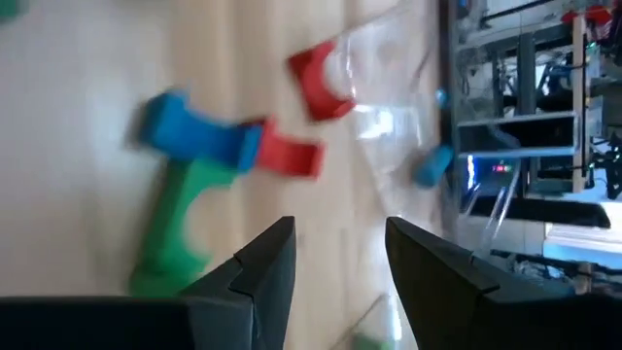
Prompt: Tell me how far into the scene point (73, 90) sits, measured from the camera. In cm, please. Round it. Don't use digits.
Response: Fifteen centimetres.

Prompt: Tell me how far into the scene point (231, 155) sits, measured from the camera. In cm, please. Round it. Don't use digits.
Response: Nineteen centimetres.

Prompt: Tell me how far into the scene point (421, 213) sits, measured from the camera. In cm, please. Round it. Don't use digits.
Response: Forty-four centimetres.

Prompt: Tell me how far into the scene point (353, 24) sits, measured from the camera. In cm, please. Round it. Don't use digits.
Response: Thirty-two centimetres.

Prompt: Tell me how far into the scene point (488, 17) sits, measured from the camera. In cm, please. Round it. Don't use digits.
Response: Two hundred ninety-one centimetres.

Prompt: Tell me how far into the scene point (79, 213) sits, measured from the camera. In cm, please. Round it. Don't use digits.
Response: Sixteen centimetres.

Prompt: Estimate, in the real 3D scene, the distance from point (488, 17) to point (79, 213). In cm, please. Round it. Don't use digits.
Response: Three hundred fifty-seven centimetres.

